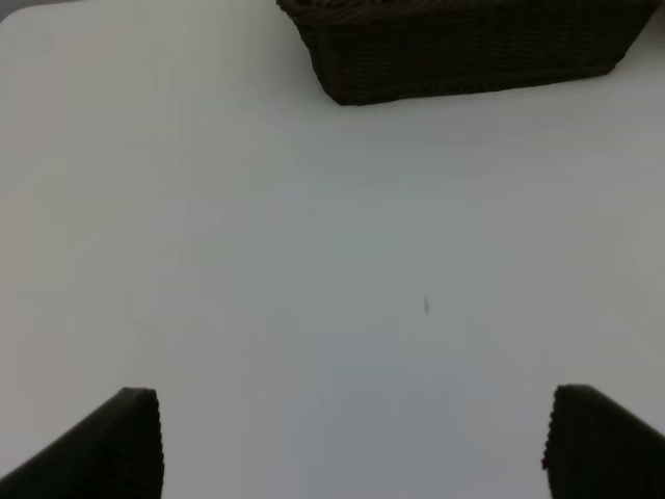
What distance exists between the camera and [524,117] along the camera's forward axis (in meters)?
0.488

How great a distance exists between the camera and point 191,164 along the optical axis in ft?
1.526

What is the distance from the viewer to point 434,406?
14.09 inches

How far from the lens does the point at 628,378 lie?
0.367 m

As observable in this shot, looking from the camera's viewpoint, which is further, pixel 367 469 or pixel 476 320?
pixel 476 320

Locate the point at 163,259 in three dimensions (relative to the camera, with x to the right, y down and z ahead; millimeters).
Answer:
(-116, 4, 418)

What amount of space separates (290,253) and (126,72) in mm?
235

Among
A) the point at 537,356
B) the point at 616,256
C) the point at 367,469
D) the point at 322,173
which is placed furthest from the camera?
the point at 322,173

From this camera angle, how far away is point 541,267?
41.0cm

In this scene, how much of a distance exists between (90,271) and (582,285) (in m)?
0.316

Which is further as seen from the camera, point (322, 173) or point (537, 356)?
point (322, 173)

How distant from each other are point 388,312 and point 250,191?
0.136 m

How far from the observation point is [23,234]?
0.431 meters

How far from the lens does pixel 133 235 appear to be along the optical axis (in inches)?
16.89

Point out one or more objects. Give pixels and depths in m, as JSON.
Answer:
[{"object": "dark basket", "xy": [468, 53], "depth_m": 0.460}]

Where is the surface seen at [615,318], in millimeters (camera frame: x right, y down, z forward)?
(169, 40, 389)

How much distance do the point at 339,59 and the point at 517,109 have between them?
0.149 m

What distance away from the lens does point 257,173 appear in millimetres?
460
